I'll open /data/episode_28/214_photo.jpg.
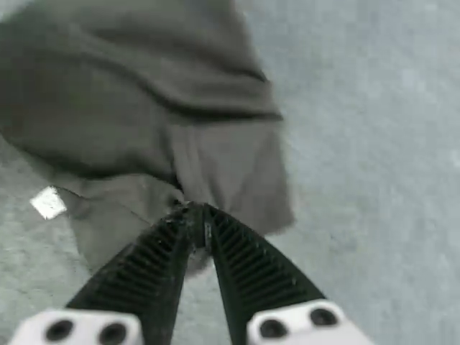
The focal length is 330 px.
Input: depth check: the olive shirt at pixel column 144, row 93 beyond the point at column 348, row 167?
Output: nope
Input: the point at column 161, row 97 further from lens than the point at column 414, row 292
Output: nope
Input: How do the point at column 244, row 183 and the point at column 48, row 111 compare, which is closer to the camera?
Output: the point at column 48, row 111
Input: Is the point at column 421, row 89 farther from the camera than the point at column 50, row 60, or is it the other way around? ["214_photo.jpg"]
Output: the point at column 421, row 89
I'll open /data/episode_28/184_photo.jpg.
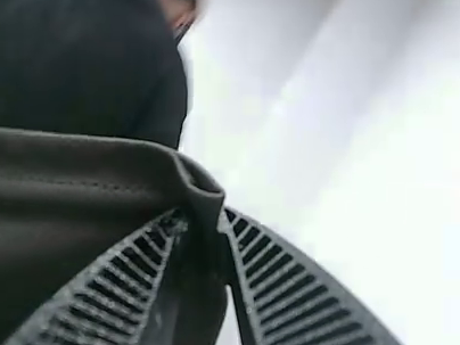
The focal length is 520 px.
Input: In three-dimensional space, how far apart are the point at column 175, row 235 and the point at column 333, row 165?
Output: ~145.9 centimeters
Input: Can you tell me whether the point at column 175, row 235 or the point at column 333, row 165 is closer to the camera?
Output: the point at column 175, row 235
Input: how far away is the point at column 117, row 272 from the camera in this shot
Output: ~10.4 centimeters
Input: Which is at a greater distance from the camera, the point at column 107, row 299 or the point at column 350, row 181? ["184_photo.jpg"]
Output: the point at column 350, row 181
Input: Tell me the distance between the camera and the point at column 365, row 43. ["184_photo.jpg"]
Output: ~169.1 centimeters
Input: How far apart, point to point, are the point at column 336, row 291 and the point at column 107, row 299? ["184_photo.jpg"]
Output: ~4.2 centimeters
